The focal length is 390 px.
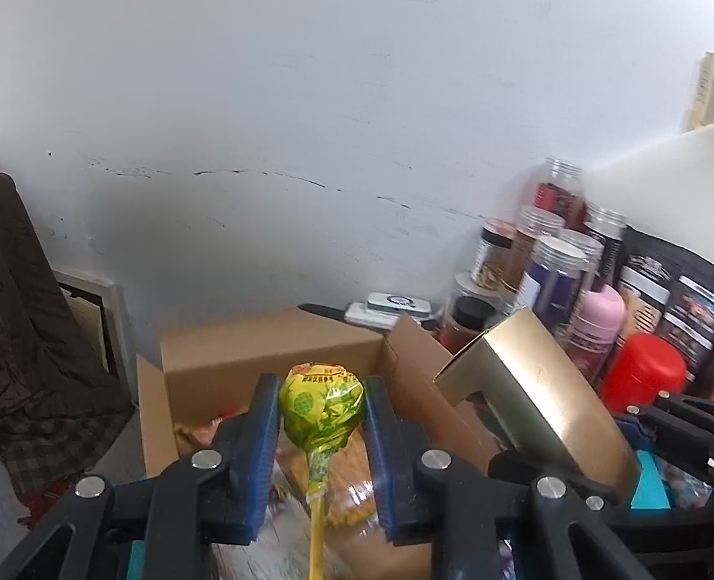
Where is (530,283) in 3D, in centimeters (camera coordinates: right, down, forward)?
(18.1, -0.6, 37.3)

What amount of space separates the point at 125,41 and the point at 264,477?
758 millimetres

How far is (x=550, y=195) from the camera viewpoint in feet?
1.554

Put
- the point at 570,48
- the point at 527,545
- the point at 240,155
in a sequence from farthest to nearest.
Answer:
the point at 240,155
the point at 570,48
the point at 527,545

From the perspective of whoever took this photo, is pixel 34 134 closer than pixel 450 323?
No

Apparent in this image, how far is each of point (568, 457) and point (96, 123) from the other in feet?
2.745

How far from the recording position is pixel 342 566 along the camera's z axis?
23.8 centimetres

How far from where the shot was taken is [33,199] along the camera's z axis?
0.678m

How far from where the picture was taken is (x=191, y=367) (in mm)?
314

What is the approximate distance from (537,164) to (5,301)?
0.910m

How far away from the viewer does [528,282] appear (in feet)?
1.236

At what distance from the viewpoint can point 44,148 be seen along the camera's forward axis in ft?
2.022

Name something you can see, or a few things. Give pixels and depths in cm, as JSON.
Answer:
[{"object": "lollipop", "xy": [322, 404], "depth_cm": 10.6}, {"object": "open carton", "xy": [268, 357], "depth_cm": 35.3}]

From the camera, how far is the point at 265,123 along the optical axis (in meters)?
0.543

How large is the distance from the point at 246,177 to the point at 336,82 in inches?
8.29

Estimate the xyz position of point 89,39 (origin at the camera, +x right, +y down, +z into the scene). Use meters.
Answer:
(-0.507, -0.495, 0.501)

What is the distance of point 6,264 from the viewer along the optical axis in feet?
1.611

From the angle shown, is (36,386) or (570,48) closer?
(570,48)
